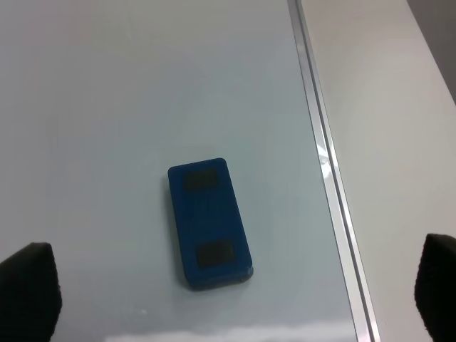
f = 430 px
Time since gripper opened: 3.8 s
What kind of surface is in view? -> It's a smooth, pale, slightly glossy surface with a metallic strip along one side.
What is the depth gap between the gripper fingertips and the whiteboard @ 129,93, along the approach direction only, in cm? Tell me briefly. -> About 37.3 centimeters, forward only.
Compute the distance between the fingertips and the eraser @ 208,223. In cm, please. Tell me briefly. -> It's 24.2 centimeters.
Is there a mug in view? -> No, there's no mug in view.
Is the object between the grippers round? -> No, it's rectangular with rounded corners.
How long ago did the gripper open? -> The gripper opened 3.8 seconds ago.
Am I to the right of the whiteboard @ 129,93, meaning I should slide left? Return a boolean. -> true
